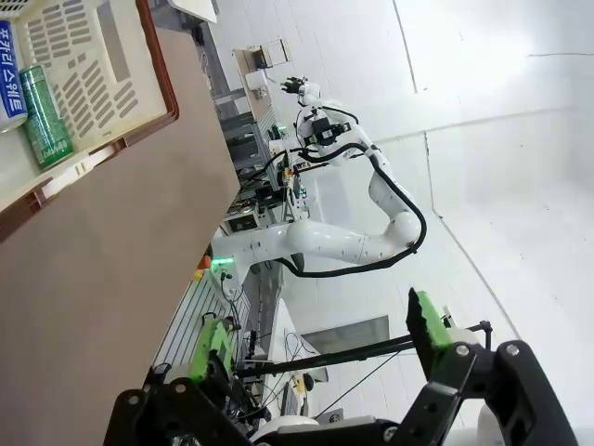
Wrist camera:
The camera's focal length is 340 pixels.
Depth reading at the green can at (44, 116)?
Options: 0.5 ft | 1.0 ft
1.0 ft
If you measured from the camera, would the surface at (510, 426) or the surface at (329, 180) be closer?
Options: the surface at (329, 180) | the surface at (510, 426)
the surface at (510, 426)
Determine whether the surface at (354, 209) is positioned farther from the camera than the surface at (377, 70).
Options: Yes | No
Yes
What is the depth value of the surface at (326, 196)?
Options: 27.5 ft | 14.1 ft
14.1 ft
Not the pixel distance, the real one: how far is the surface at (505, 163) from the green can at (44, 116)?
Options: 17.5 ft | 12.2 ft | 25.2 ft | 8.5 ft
17.5 ft
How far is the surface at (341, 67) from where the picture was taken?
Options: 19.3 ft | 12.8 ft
12.8 ft
